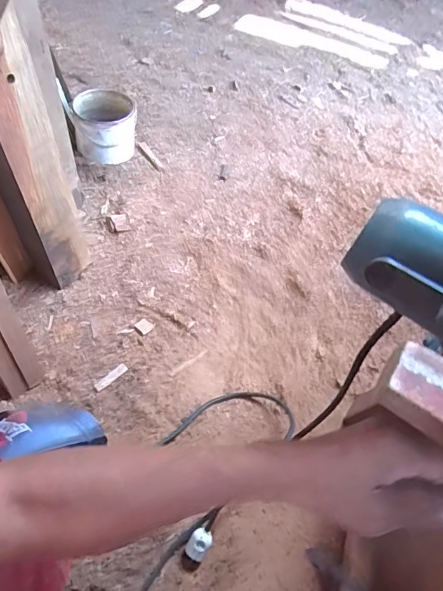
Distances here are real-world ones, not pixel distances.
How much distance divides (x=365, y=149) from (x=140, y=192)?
871 millimetres

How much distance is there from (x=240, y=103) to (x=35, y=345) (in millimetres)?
1290

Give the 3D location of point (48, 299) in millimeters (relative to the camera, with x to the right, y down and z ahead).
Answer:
(-410, 9, 1030)

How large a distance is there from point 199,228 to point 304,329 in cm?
40.8

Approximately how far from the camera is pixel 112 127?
1246 millimetres

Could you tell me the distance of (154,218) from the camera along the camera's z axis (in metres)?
1.278

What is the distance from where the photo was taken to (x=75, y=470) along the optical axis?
13.88 inches

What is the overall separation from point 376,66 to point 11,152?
76.11 inches

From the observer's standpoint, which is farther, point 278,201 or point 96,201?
point 278,201

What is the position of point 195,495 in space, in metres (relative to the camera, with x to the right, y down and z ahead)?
(-0.022, 0.155, 0.355)

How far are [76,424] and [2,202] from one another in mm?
589

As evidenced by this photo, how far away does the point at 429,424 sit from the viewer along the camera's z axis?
0.754ft

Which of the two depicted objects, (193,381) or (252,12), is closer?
(193,381)

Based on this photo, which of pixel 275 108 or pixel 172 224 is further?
pixel 275 108

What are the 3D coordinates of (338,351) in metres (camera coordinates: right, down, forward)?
(0.252, 0.122, 1.034)

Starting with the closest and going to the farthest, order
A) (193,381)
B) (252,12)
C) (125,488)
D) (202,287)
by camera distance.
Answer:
1. (125,488)
2. (193,381)
3. (202,287)
4. (252,12)

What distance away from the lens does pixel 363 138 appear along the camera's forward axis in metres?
1.738

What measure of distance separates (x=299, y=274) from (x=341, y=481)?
35.30 inches

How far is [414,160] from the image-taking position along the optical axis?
1.643 m

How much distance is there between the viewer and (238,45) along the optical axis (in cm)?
212.7

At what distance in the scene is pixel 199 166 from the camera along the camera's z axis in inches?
57.95

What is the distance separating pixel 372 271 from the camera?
348 millimetres

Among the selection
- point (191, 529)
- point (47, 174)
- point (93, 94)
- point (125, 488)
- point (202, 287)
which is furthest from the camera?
point (93, 94)
